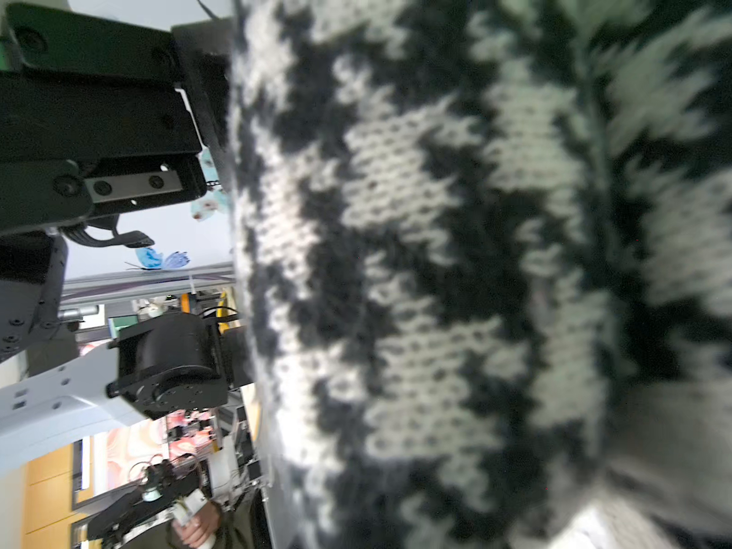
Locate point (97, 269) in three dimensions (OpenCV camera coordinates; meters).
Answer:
(-0.464, -0.008, 0.569)

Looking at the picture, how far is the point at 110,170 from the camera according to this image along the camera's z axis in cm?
12.3

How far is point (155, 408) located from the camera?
29.3cm

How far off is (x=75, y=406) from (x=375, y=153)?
0.345 m

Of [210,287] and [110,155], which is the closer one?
[110,155]

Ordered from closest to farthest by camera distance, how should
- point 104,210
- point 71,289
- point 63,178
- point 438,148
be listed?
point 438,148
point 63,178
point 104,210
point 71,289

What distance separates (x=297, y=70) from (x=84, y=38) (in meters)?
0.103

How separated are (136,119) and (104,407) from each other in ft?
0.849

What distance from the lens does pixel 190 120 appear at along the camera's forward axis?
0.447ft

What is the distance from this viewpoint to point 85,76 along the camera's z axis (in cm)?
10.7

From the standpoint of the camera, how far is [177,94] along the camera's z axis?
0.130 meters

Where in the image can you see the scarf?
(469, 284)

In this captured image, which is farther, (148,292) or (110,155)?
(148,292)

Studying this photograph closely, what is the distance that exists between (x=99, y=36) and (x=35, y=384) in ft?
0.998

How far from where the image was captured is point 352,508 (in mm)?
51

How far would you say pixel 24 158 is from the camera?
0.099m

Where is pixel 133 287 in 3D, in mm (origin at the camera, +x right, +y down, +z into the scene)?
(-422, 22, 593)

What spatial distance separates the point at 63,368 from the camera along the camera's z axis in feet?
0.977
